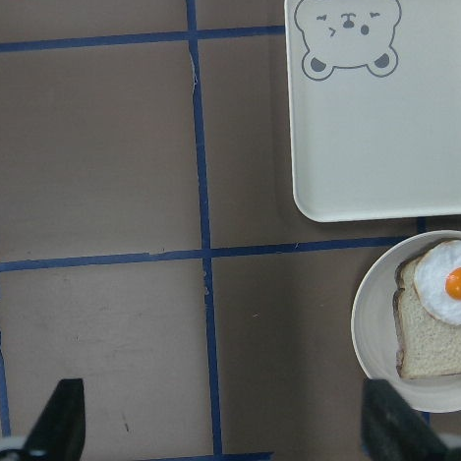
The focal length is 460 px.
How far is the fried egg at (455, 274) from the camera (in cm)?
49.3
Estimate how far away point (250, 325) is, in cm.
51.1
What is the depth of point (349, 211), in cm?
50.3
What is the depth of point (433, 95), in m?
0.50
